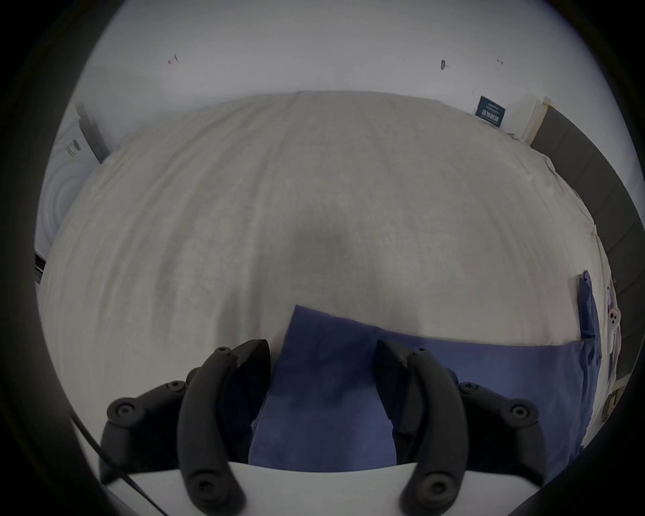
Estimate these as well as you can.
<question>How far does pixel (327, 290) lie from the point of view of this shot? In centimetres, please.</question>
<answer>12.1 centimetres.</answer>
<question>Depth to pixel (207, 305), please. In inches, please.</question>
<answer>4.4 inches.</answer>
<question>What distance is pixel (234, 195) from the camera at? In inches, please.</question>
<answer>6.5 inches.</answer>
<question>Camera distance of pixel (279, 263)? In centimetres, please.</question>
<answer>13.0 centimetres.</answer>
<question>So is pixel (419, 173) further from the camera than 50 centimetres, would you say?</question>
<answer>No.</answer>
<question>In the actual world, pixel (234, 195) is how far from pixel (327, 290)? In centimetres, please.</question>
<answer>12.8 centimetres.</answer>
